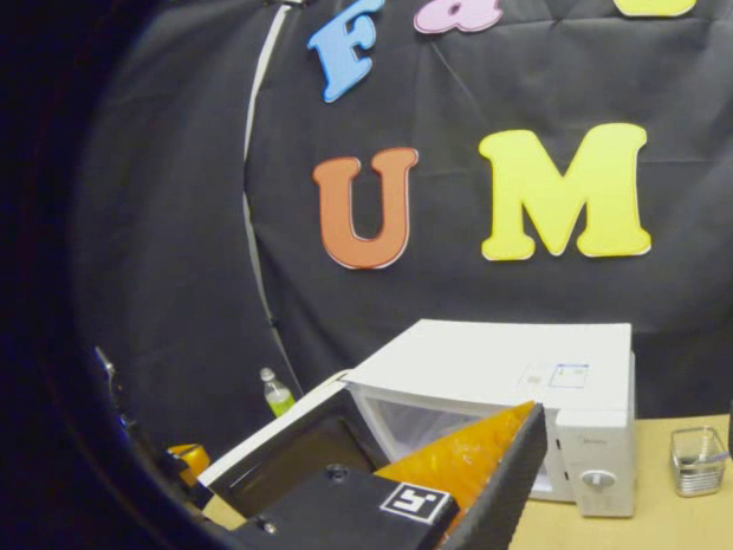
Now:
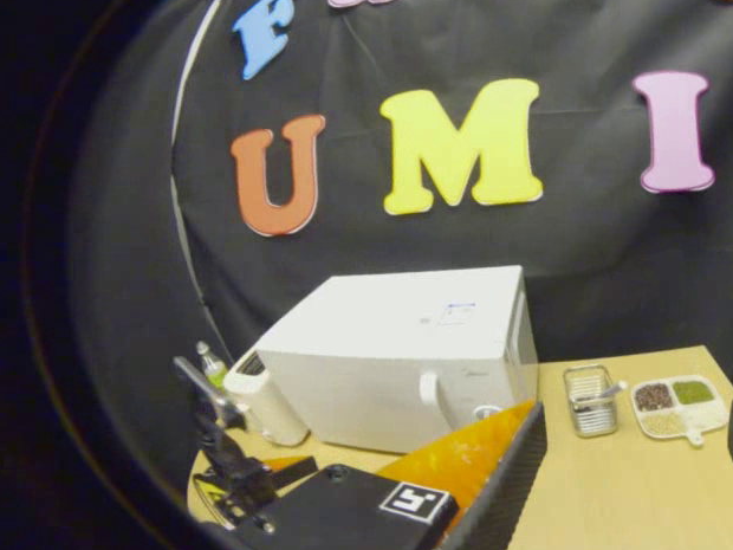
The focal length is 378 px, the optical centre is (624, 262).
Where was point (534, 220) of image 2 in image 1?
[642, 273]
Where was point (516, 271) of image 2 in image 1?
[626, 330]
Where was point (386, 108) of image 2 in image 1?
[485, 146]
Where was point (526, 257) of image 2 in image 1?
[633, 312]
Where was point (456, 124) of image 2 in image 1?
[561, 169]
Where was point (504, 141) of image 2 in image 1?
[611, 190]
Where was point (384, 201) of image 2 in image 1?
[483, 246]
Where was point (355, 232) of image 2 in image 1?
[448, 273]
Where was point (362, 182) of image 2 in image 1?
[458, 223]
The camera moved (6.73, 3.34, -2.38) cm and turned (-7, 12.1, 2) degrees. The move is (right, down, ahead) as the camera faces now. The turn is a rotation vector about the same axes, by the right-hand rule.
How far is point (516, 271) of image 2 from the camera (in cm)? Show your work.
In image 1: (626, 330)
Lens distortion: too large to triangulate
Estimated depth ~ 67.7 cm
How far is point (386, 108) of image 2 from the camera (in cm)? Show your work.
In image 1: (485, 146)
Lens distortion: too large to triangulate
Estimated depth ~ 63.8 cm
